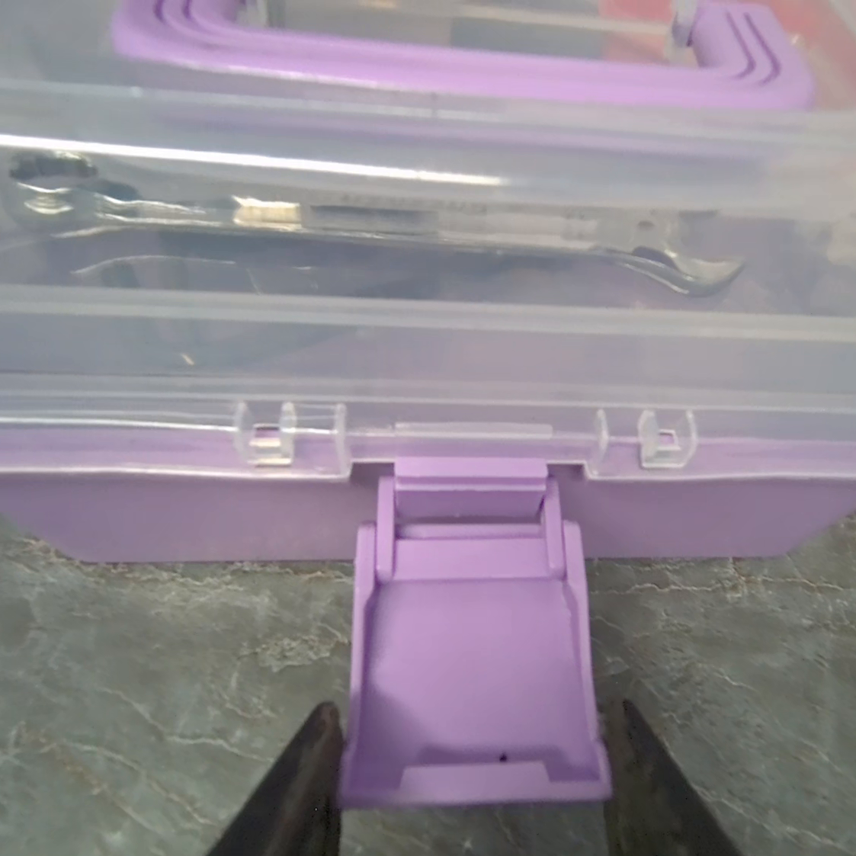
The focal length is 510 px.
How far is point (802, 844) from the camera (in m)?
0.14
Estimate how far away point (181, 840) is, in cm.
13.0
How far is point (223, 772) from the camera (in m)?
0.14
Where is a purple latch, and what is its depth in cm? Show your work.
Position in the image: (526, 748)
Edges: (352, 634), (588, 627)
Size in pixels = sqrt((588 - 352)^2 + (634 - 627)^2) = 236 px
Physical size: about 4.2 cm
Distance = focal length * physical size / size in pixels = 510 * 4.2 / 236 = 9.1 cm
